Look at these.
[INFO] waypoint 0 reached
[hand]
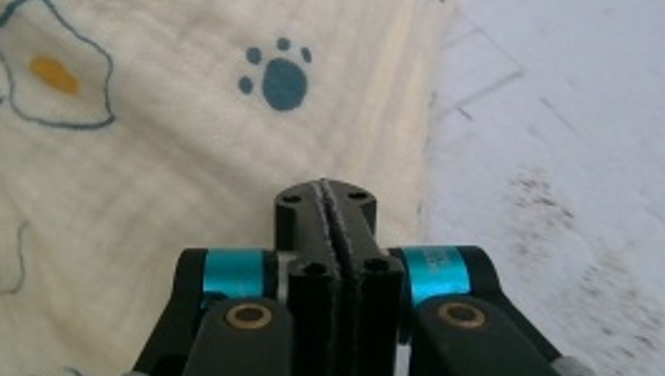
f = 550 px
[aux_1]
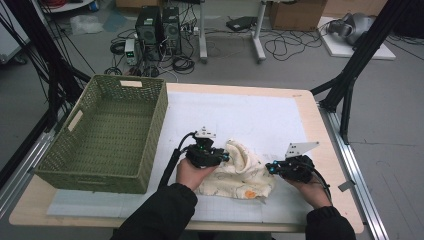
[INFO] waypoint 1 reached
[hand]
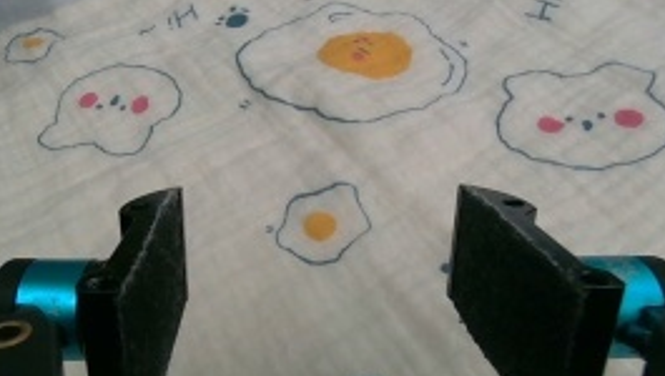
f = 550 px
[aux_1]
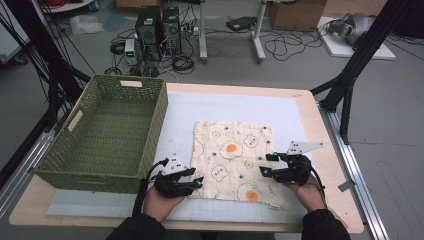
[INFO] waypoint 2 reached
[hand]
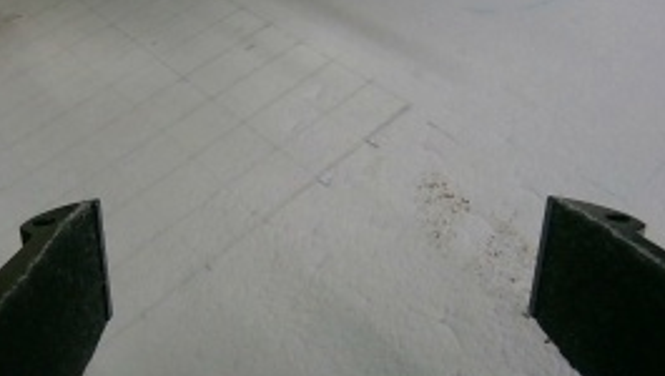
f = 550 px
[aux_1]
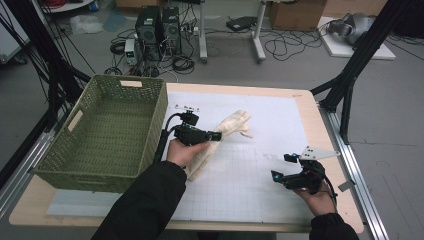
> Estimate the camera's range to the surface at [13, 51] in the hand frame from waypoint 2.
0.238 m
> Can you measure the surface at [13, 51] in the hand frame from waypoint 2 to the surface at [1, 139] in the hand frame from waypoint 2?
0.060 m
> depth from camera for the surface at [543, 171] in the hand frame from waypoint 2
0.184 m
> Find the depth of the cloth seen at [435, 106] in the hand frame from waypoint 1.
0.200 m
